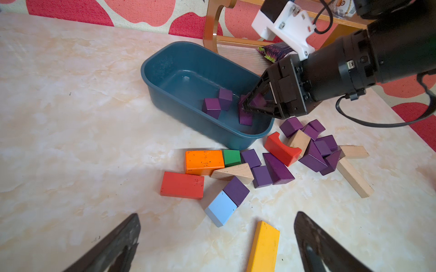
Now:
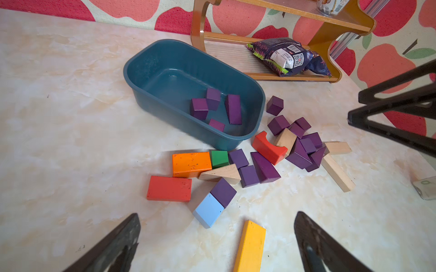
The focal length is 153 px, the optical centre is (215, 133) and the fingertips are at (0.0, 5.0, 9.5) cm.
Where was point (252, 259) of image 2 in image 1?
[266, 261]
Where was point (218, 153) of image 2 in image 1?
[230, 152]
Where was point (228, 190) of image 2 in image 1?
[241, 189]
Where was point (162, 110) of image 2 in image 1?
[177, 108]
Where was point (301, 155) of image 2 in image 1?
[315, 157]
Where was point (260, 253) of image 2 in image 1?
[274, 255]
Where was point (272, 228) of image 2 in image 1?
[285, 230]
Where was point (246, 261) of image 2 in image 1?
[259, 262]
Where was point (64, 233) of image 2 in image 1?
[81, 223]
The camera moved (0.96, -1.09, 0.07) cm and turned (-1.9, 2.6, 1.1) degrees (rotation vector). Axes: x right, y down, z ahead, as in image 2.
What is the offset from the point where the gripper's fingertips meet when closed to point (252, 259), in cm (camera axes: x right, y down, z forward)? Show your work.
Match in image 1: (266, 261)
Lens distortion: small
Without the rotation = (266, 261) rotated by (1.9, -2.6, -1.1) degrees = (259, 250)
Disparity in y = 250 - 259 = -9 px, too small to triangulate
Depth by eye ~ 20.2 cm
Right of the camera ~ 5.0 cm
Down from the camera ~ 15.8 cm
Offset = (right, down, depth) - fingertips = (5.0, 15.8, 20.2) - (0.0, 5.0, 9.5) = (5.0, 10.8, 10.7) cm
Is that point where the fingertips would close? no
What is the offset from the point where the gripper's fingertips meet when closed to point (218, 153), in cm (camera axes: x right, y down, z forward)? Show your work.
Match in image 1: (230, 152)
Lens distortion: small
Without the rotation = (230, 152) rotated by (1.9, -2.6, -1.1) degrees = (223, 147)
Disparity in y = 147 - 153 = -6 px, too small to triangulate
Depth by eye ~ 26.9 cm
Right of the camera ~ 0.5 cm
Down from the camera ~ 3.3 cm
Offset = (right, down, depth) - fingertips = (0.5, 3.3, 26.9) - (0.0, 5.0, 9.5) = (0.5, -1.7, 17.4) cm
Is that point where the fingertips would close? no
